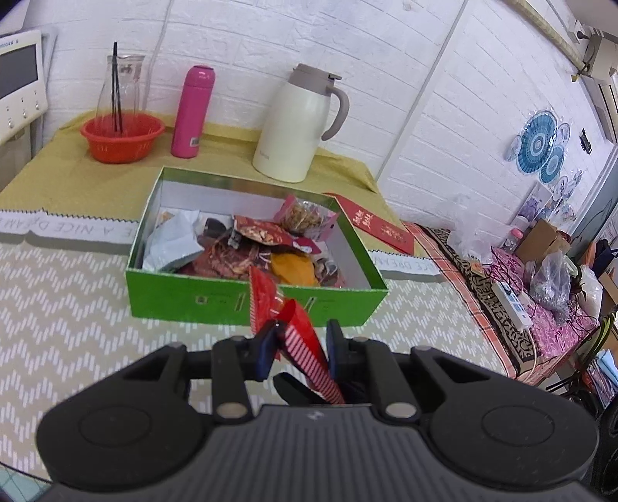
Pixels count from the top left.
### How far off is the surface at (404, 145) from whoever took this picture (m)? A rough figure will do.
0.77

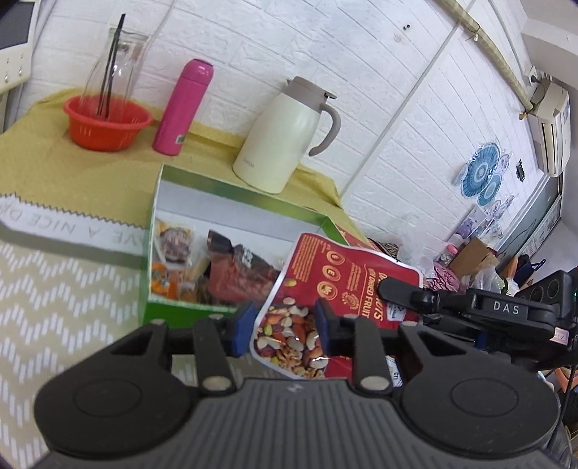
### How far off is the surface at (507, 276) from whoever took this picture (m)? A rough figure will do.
2.20

